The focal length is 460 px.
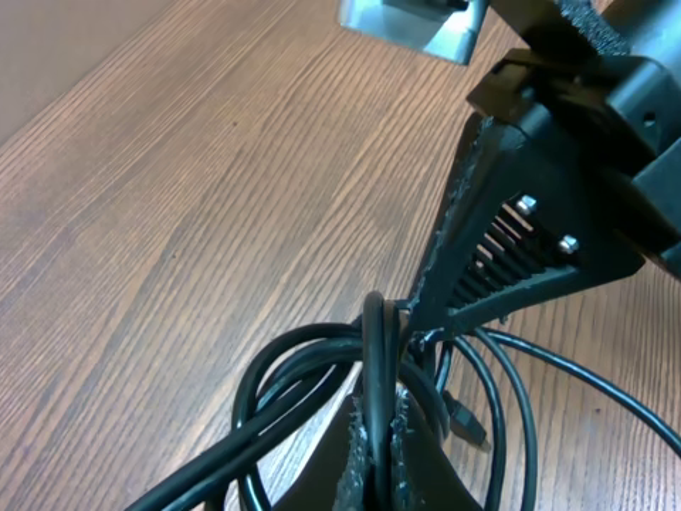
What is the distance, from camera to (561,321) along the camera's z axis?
34.4 centimetres

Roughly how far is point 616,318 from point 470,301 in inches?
9.61

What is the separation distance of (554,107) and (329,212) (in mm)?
311

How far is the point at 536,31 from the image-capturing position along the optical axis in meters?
0.14

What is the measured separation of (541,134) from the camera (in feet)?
0.41

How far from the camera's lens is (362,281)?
1.268ft

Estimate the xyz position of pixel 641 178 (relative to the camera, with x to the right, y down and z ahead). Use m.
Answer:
(0.074, -0.019, 0.105)

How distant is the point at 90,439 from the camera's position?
34.5 centimetres

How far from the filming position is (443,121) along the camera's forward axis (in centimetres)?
47.8

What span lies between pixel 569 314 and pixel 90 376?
375 millimetres

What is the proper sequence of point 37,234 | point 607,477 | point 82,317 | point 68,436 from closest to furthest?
point 607,477, point 68,436, point 82,317, point 37,234

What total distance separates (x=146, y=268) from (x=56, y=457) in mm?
156

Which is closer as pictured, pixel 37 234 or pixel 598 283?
pixel 598 283

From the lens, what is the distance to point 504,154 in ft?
0.43

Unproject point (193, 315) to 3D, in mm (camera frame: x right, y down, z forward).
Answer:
(-118, 49, 390)

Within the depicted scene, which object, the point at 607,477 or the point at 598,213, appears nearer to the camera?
the point at 598,213

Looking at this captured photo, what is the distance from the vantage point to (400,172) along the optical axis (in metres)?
0.45
